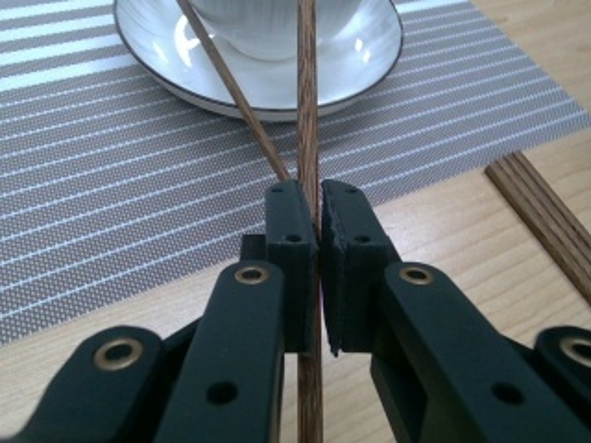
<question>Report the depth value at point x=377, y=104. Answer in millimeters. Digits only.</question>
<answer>270</answer>
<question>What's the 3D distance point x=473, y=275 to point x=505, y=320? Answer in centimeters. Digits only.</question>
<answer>2.6</answer>
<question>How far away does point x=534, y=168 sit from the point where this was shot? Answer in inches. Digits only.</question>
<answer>10.0</answer>
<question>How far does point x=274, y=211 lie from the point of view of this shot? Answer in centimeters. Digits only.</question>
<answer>9.4</answer>
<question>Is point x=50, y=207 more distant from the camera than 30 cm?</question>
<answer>no</answer>
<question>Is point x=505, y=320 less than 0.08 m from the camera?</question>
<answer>no</answer>
